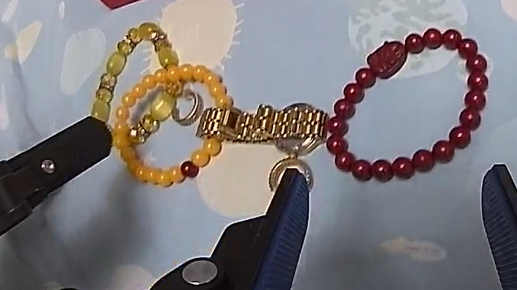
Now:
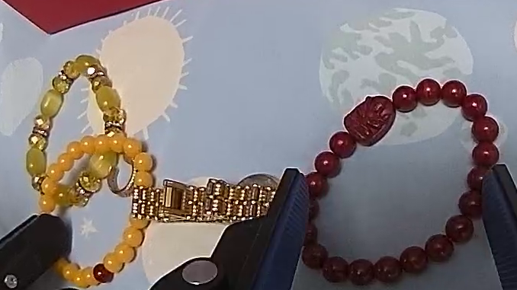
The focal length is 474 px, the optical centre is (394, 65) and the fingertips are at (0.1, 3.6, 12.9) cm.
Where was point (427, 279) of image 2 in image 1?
[433, 175]
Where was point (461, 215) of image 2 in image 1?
[461, 126]
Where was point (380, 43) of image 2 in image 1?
[397, 4]
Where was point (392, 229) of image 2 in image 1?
[405, 137]
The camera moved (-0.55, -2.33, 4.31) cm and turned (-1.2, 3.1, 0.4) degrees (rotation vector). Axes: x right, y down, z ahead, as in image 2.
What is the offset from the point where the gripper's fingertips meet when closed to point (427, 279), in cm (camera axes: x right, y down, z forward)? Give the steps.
Same point in image 1: (433, 175)
Lens distortion: too large to triangulate
Depth ≈ 12.1 cm
Right of the camera ≈ 0.9 cm
Down from the camera ≈ 5.9 cm
From the fingertips = (right, down, depth) - fingertips = (0.9, 5.9, 12.1) - (0.1, 3.6, 12.9) = (0.8, 2.3, -0.8) cm
Between the fingers? no
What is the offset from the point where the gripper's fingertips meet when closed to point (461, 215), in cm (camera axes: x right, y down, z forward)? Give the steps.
Same point in image 1: (461, 126)
Lens distortion: small
Corrected for the turn = (461, 126) rotated by (1.2, -3.1, -0.4) degrees = (435, 115)
Disparity in y = 115 - 215 = -100 px
Pixels from centre = 115 - 65 = 50 px
Depth = (focal length × move down - pixels from centre × move ahead) / disparity = (474 × (-2.33) - 50 × 4.31) / (-100) = (-1104.42 - 215.5) / (-100) = -1319.92 / (-100) = 13.2 cm
Right of the camera ≈ 2.0 cm
Down from the camera ≈ 4.3 cm
From the fingertips = (right, down, depth) - fingertips = (2.0, 4.3, 13.2) - (0.1, 3.6, 12.9) = (1.9, 0.7, 0.3) cm
Between the fingers? yes
